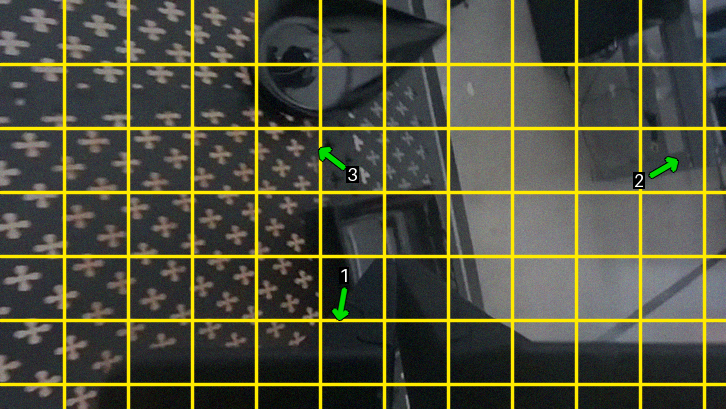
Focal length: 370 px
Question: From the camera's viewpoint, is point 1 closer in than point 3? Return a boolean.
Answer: true

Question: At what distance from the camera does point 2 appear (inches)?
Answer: 76.9in

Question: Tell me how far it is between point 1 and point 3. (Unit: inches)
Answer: 4.3in

